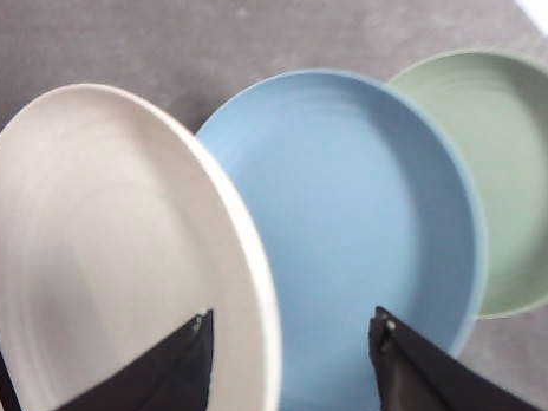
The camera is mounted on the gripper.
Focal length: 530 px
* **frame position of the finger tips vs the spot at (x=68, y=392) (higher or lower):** higher
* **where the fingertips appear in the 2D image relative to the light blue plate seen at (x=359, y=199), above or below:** below
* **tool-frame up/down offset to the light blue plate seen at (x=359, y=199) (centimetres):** down: 2.8
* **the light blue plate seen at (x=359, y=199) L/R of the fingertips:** right
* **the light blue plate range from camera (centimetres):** 31.4
